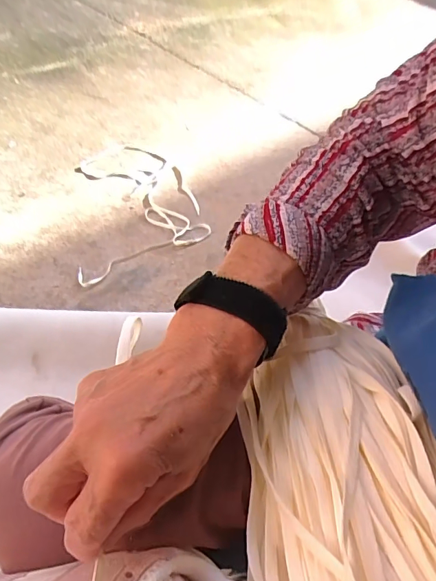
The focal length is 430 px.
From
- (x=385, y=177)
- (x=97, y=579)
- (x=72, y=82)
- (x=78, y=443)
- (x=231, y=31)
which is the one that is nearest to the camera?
(x=78, y=443)

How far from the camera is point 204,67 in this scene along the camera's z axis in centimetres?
199.8

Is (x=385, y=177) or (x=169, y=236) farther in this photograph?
(x=169, y=236)

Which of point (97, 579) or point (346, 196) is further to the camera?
point (346, 196)

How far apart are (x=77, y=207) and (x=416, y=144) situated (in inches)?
39.72

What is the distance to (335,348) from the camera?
297 mm

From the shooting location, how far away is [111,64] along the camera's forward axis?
6.493 ft

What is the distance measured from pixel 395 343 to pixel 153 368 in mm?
169

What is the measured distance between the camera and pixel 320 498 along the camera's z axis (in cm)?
24.6

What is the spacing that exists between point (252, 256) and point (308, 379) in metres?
0.09

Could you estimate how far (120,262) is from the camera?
973mm

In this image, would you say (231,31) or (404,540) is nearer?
(404,540)

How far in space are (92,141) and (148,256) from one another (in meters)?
0.60

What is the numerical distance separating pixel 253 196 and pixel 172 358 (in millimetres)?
1115

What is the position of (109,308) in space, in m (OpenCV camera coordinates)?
(-0.221, 0.037, 0.863)

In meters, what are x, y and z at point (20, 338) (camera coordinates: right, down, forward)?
(-0.355, 0.087, 0.758)

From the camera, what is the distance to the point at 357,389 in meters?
0.28

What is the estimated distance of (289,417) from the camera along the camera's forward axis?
0.909 ft

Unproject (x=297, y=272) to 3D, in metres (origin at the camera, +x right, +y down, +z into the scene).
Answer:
(0.047, -0.010, 0.257)

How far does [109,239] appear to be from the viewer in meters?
1.03

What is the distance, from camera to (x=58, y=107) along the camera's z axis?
157.1cm

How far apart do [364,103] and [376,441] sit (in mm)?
216

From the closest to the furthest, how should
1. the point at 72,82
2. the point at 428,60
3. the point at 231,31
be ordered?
the point at 428,60
the point at 72,82
the point at 231,31
